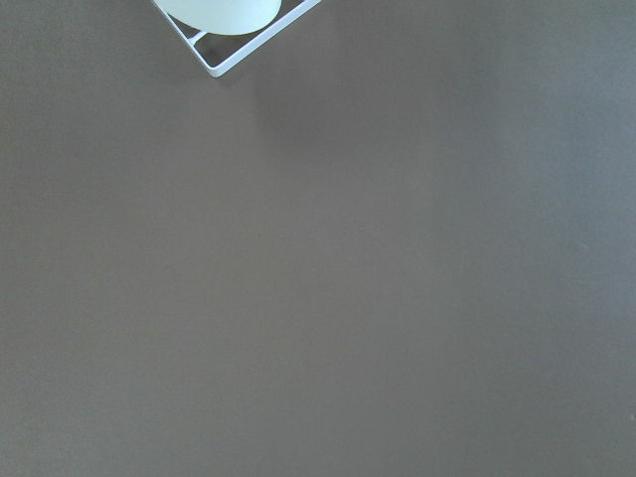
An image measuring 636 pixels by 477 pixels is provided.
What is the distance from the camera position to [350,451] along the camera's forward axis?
0.328 meters

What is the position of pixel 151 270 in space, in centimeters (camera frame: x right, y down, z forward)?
(-11.5, 2.0, 31.9)

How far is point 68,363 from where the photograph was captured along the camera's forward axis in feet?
1.029

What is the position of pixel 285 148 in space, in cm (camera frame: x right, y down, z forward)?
(-2.3, -6.6, 32.8)

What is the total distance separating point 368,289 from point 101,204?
0.638 ft

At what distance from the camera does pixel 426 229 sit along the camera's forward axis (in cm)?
33.6

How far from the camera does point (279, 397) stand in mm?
325

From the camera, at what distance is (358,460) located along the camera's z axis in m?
0.328

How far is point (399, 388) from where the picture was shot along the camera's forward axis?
0.332 meters

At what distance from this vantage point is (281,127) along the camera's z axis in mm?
328

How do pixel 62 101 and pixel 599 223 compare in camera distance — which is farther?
pixel 599 223

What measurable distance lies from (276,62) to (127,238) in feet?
0.532

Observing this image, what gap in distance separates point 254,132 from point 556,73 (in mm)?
230

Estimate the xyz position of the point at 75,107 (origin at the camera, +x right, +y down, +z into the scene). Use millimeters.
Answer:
(-167, -92, 317)

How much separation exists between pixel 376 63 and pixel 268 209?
131mm

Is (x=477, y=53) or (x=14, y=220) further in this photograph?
(x=477, y=53)

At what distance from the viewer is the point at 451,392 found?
0.335 m

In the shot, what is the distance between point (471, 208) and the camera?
339mm

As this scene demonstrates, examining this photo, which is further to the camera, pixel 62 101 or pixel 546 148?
pixel 546 148

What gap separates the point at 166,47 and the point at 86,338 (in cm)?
20.9

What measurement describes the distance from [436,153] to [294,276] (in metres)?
0.137
